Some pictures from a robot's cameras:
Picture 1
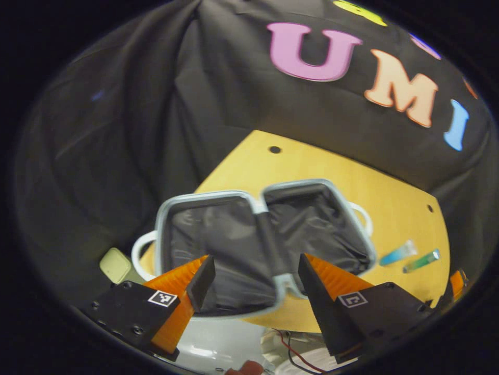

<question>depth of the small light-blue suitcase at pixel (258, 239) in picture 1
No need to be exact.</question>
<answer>29 centimeters</answer>
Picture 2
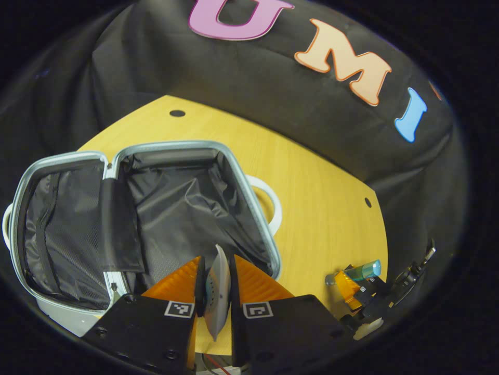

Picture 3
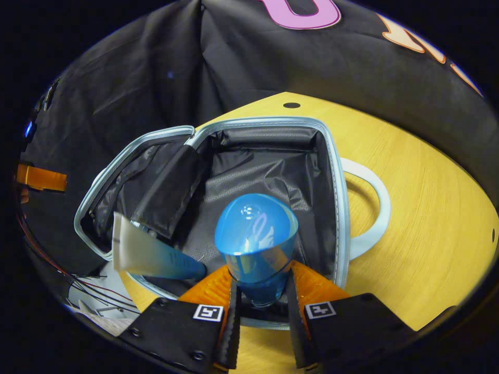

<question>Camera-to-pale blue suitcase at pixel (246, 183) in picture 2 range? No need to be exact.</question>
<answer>28 centimeters</answer>
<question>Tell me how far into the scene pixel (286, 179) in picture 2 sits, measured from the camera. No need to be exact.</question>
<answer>45 centimeters</answer>
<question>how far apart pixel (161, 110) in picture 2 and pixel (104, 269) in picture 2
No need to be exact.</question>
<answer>55 centimeters</answer>
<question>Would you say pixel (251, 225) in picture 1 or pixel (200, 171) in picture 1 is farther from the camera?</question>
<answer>pixel (200, 171) in picture 1</answer>
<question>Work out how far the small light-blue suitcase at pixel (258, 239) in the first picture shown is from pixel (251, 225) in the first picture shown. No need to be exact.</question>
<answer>4 centimeters</answer>
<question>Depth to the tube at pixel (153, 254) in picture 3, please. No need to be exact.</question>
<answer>11 centimeters</answer>
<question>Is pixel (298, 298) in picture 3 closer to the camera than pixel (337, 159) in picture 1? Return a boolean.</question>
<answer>true</answer>
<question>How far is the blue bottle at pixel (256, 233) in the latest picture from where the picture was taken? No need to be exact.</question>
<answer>7 centimeters</answer>
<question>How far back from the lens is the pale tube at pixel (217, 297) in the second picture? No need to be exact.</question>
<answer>8 centimeters</answer>
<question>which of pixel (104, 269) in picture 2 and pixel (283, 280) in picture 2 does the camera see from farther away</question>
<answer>pixel (283, 280) in picture 2</answer>
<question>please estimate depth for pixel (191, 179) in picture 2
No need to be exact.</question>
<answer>32 centimeters</answer>
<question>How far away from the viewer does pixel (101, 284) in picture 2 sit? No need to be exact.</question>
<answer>12 centimeters</answer>
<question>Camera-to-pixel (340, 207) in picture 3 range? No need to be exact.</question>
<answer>14 centimeters</answer>
